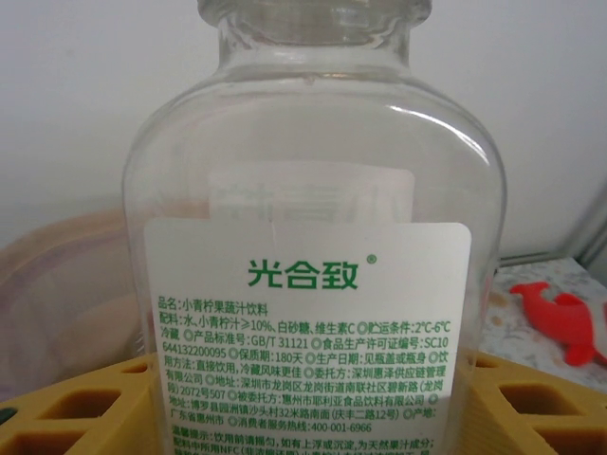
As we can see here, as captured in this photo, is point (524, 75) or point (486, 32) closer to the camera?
point (486, 32)

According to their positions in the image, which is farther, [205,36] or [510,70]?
[510,70]

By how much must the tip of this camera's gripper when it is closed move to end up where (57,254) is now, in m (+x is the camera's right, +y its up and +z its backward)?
(-0.201, 0.013, -0.210)

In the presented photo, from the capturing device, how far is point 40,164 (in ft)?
1.49

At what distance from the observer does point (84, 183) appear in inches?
18.98

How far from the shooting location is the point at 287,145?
5.6 cm

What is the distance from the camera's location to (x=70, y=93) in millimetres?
413

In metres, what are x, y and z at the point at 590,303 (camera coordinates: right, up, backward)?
(0.485, -0.127, -0.616)

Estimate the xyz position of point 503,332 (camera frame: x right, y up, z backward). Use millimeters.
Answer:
(353, -181, -643)

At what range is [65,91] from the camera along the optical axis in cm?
41.1

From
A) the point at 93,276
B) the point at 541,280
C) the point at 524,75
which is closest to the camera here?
the point at 93,276

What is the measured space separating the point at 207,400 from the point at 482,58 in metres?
0.60

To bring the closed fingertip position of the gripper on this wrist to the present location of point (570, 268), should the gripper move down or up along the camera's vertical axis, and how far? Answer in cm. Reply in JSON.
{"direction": "down", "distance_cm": 5.3}

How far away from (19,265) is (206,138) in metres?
0.30

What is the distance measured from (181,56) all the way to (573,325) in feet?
2.31

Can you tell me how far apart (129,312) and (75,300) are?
0.183 feet

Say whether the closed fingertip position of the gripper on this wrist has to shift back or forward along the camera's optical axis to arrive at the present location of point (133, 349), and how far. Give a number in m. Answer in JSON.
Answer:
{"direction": "forward", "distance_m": 0.294}

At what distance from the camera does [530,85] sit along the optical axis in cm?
57.6

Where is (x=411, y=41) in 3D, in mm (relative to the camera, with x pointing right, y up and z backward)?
(145, 242, -481)

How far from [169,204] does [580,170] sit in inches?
35.43

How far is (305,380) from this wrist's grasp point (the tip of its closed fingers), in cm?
3.8

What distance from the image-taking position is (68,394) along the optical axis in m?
0.07

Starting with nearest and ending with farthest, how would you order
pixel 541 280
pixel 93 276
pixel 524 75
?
pixel 93 276, pixel 524 75, pixel 541 280

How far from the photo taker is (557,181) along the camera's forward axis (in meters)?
0.74

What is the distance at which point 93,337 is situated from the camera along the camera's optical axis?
1.185 ft

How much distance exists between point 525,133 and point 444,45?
0.25 metres

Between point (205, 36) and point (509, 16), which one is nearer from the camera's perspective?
point (205, 36)
